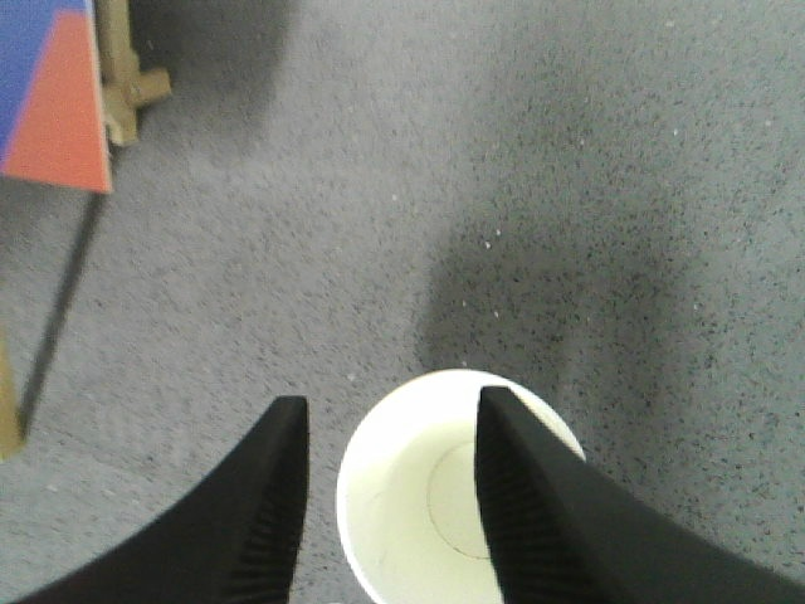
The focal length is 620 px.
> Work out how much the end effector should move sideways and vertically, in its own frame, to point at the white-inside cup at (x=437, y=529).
1.0 in right, then 6.3 in down
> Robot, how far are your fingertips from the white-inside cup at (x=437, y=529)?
~8.5 in
